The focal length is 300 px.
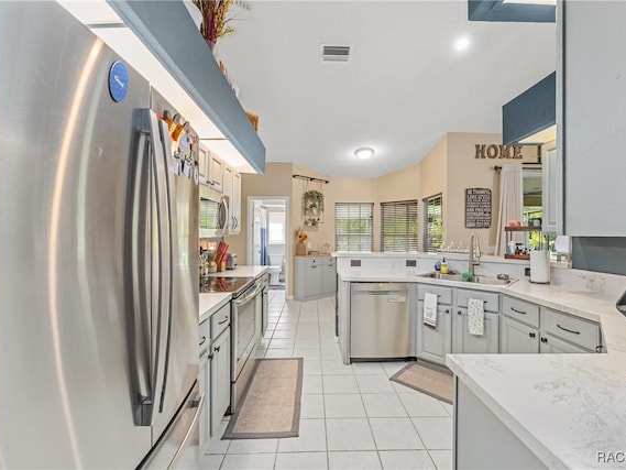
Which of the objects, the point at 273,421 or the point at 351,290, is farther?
the point at 351,290

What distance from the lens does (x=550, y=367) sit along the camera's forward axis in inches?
36.6

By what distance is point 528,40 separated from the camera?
2.82m

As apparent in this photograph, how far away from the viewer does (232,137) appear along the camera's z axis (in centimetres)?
234

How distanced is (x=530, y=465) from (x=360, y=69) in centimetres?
342

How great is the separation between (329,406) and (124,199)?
2172mm

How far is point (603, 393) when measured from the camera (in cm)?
77

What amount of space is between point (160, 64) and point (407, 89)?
3.08 m

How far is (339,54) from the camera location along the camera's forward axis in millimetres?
2964

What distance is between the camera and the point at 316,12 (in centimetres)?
243

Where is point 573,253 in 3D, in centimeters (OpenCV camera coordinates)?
(217, 16, 241)

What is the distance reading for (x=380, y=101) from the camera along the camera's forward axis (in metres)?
3.85

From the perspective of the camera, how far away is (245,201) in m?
6.00

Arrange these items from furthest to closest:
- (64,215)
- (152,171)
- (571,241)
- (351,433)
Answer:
(571,241) → (351,433) → (152,171) → (64,215)

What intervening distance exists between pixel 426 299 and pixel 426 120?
2.71 meters

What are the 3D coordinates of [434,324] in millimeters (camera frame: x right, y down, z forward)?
(1165, 854, 2844)

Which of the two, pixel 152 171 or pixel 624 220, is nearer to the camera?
pixel 624 220

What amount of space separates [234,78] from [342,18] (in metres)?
1.39

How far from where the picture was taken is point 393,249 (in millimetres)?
6557

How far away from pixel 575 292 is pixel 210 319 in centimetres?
256

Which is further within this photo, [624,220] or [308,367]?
[308,367]

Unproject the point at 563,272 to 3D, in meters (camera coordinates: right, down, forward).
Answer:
(2.11, 0.31, 2.45)

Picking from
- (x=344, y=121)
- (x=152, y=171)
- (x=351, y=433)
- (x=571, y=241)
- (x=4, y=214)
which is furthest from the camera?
(x=344, y=121)
